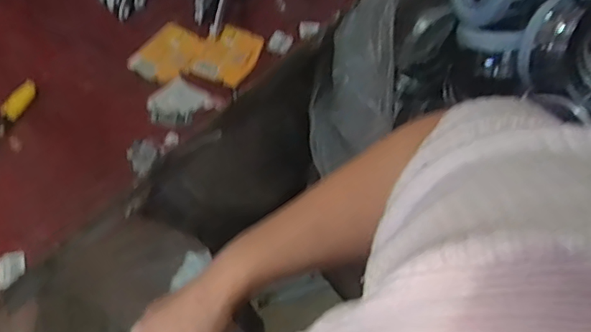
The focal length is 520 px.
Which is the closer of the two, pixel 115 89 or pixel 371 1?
pixel 115 89

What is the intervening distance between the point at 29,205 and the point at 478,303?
499 millimetres

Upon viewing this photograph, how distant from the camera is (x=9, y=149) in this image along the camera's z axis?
56.7cm

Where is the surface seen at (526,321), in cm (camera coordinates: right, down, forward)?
(6.9, 4.9, 17.6)

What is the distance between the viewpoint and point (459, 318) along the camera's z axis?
0.185 metres

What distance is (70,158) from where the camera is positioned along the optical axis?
575 mm

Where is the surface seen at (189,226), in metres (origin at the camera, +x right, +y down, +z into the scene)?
(-0.235, 0.133, 1.101)

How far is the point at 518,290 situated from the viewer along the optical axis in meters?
0.181

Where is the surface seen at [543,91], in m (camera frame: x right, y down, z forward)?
(0.357, -0.106, 0.883)

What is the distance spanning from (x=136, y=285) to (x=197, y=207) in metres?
0.370

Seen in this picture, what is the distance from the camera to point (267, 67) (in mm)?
760

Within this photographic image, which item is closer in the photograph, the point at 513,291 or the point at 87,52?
the point at 513,291

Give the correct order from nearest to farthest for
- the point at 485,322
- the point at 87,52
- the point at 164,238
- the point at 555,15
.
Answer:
the point at 485,322 → the point at 87,52 → the point at 164,238 → the point at 555,15

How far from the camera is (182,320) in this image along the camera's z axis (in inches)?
15.39

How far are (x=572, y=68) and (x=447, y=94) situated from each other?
0.654 ft

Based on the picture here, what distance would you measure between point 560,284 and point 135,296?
2.193 feet

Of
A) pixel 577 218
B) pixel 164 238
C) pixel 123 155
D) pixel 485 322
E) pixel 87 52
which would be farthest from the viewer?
pixel 164 238

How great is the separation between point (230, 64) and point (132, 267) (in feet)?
1.061

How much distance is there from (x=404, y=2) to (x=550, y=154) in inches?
30.75

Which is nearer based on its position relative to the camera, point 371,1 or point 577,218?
point 577,218

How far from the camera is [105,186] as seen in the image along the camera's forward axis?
0.560 m

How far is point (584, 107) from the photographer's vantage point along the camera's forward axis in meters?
0.851

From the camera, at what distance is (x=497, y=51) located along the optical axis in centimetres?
96.6
